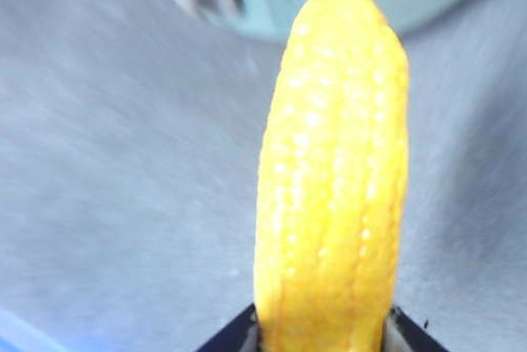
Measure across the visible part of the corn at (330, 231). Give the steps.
Actual size ≈ 3.6 cm
Opposite edges: (255, 227), (398, 235)
Size in pixels = √((398 − 255)² + (235 − 227)²) = 143 px
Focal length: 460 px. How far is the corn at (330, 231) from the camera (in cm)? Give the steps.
Depth = focal length × actual size / size in pixels = 460 × 3.6 / 143 = 11.6 cm
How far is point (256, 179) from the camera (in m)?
0.30
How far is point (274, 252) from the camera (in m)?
0.11
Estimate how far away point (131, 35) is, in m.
0.32
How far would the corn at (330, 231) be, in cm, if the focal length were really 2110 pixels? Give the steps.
Depth = focal length × actual size / size in pixels = 2110 × 3.6 / 143 = 53.1 cm
